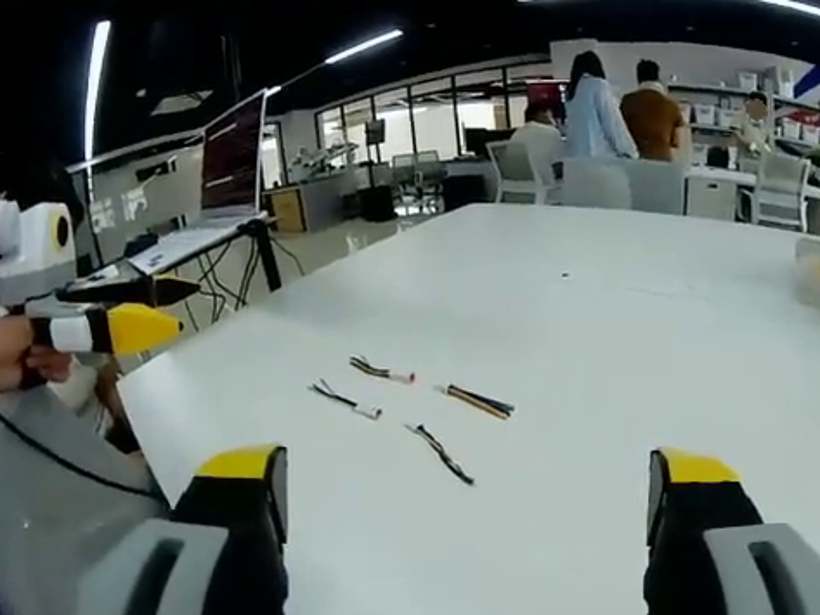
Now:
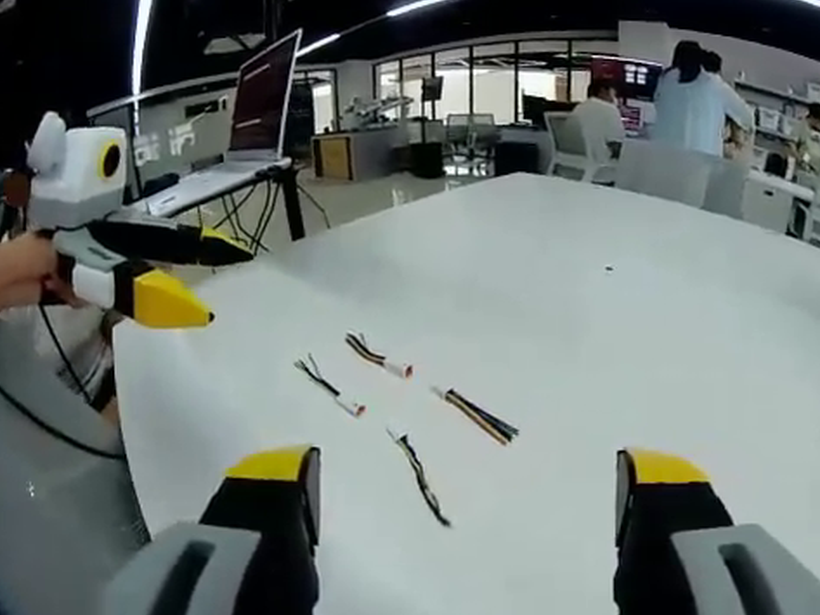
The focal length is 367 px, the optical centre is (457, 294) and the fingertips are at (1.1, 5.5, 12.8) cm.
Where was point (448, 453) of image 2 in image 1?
[460, 432]
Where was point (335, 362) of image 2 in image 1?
[345, 381]
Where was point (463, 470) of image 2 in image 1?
[475, 442]
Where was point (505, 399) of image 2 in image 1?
[497, 386]
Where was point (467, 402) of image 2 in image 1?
[467, 392]
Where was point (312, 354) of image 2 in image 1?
[324, 378]
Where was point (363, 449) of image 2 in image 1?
[387, 441]
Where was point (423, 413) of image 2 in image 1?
[431, 406]
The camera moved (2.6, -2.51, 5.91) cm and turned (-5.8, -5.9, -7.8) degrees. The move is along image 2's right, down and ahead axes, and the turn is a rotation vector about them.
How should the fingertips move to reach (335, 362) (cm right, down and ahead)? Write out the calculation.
Match in image 1: (345, 381)
Lens distortion: small
With the camera's turn undone = (345, 381) rotated by (5.8, 5.9, 7.8) degrees = (379, 328)
Parallax in x = 379 - 335 = 44 px
Pixels from centre = 379 - 457 = -78 px
Depth = (focal length * move right - pixels from centre * move ahead) / parallax = (367 * 2.6 - (-78) * 5.91) / 44 = (954.2 - (-460.98)) / 44 = 1415.18 / 44 = 32.2 cm
Right of the camera ~ -11.4 cm
Down from the camera ~ 6.4 cm
Offset = (right, down, depth) - fingertips = (-11.4, 6.4, 32.2) - (1.1, 5.5, 12.8) = (-12.5, 0.9, 19.4) cm
Would the fingertips close on that exact spot? no
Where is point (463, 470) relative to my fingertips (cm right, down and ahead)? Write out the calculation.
Match in image 1: (475, 442)
Lens distortion: too large to triangulate
Depth by eye ~ 22.8 cm
Right of the camera ~ 0.4 cm
Down from the camera ~ 11.9 cm
Offset = (right, down, depth) - fingertips = (0.4, 11.9, 22.8) - (1.1, 5.5, 12.8) = (-0.7, 6.4, 10.0) cm
Would the fingertips close on that exact spot? no
